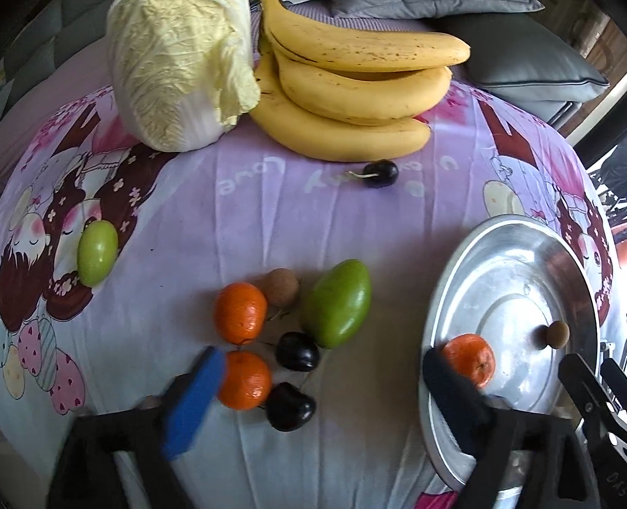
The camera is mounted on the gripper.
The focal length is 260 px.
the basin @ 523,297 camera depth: 172 mm.
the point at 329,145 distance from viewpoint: 190 mm.
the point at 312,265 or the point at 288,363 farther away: The point at 312,265.
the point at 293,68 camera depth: 154 mm.
